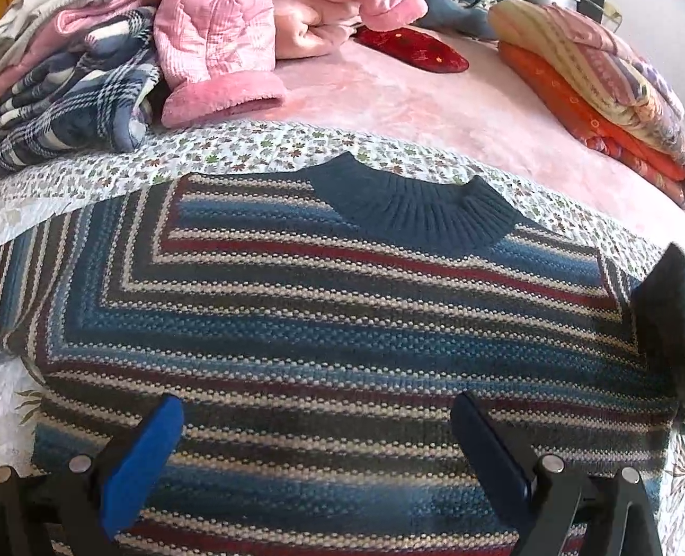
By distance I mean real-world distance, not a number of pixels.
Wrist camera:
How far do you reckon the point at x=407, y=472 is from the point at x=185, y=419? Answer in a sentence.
I'd say 131 millimetres.
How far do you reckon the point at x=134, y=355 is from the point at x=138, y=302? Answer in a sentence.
I'd say 40 millimetres.
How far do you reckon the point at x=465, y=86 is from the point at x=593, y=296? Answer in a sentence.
I'd say 475 millimetres.
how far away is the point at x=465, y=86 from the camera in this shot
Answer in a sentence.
The depth is 519 millimetres.
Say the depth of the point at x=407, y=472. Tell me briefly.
Maybe 155 millimetres.
